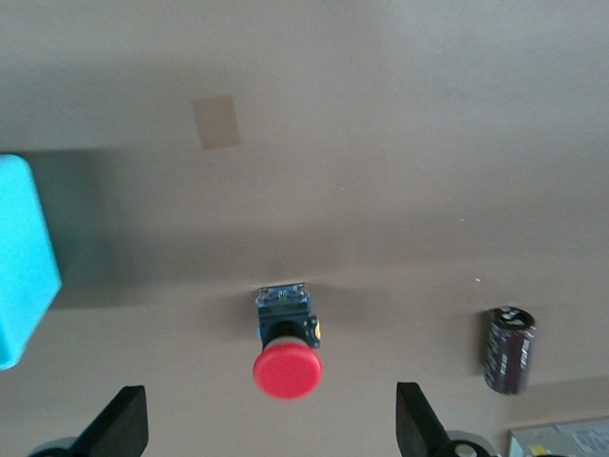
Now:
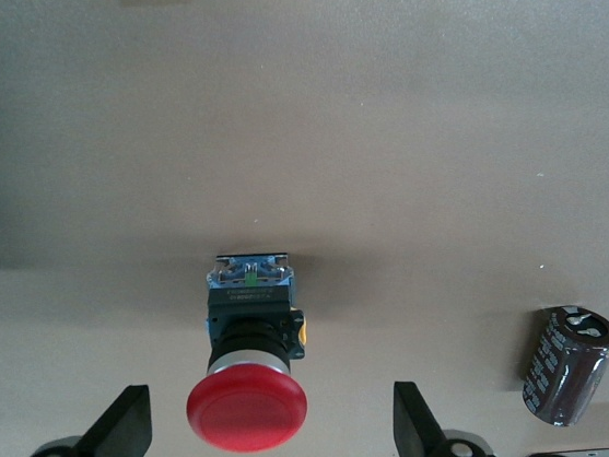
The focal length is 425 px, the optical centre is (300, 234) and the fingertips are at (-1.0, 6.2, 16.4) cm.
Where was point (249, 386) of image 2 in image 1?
[287, 353]
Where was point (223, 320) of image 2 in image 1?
[268, 325]
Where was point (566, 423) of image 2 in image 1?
[516, 393]
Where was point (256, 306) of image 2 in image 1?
[287, 316]
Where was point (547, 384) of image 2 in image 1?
[495, 363]
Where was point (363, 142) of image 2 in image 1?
[345, 210]
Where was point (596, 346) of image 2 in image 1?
[520, 330]
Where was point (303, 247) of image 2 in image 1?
[315, 279]
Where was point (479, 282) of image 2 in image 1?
[437, 295]
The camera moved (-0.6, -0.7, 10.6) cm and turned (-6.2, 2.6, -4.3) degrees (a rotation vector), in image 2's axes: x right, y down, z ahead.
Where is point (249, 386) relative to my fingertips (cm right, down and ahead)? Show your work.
Same point in image 1: (287, 353)
Lens distortion: small
Without the rotation = (287, 353) rotated by (6.2, -2.6, 4.3) degrees = (261, 303)
Disparity in y = 303 − 386 = -83 px
Pixels from centre = 303 − 234 = 69 px
Depth = (focal length × move down − pixels from centre × move ahead) / disparity = (425 × (-0.7) − 69 × 10.6) / (-83) = (-297.5 − 731.4) / (-83) = -1028.9 / (-83) = 12.4 cm
Right of the camera = (x − centre x) × depth / focal length = (249 − 300) × 12.4 / 425 = -1.5 cm
Down from the camera = (y − centre y) × depth / focal length = (386 − 234) × 12.4 / 425 = 4.4 cm
From the fingertips = (right, down, depth) − fingertips = (-1.5, 4.4, 12.4) − (-1.0, 6.2, 16.4) = (-0.5, -1.8, -4.0) cm
Is that point where the fingertips would close? no
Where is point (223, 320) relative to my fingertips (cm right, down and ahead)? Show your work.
Same point in image 1: (268, 325)
Lens distortion: small
Without the rotation = (268, 325) rotated by (6.2, -2.6, 4.3) degrees = (244, 275)
Disparity in y = 275 − 320 = -45 px
Pixels from centre = 275 − 234 = 41 px
Depth = (focal length × move down − pixels from centre × move ahead) / disparity = (425 × (-0.7) − 41 × 10.6) / (-45) = (-297.5 − 434.6) / (-45) = -732.1 / (-45) = 16.3 cm
Right of the camera = (x − centre x) × depth / focal length = (223 − 300) × 16.3 / 425 = -3.0 cm
Down from the camera = (y − centre y) × depth / focal length = (320 − 234) × 16.3 / 425 = 3.3 cm
From the fingertips = (right, down, depth) − fingertips = (-3.0, 3.3, 16.3) − (-1.0, 6.2, 16.4) = (-2.0, -2.9, -0.1) cm
Is that point where the fingertips would close? no
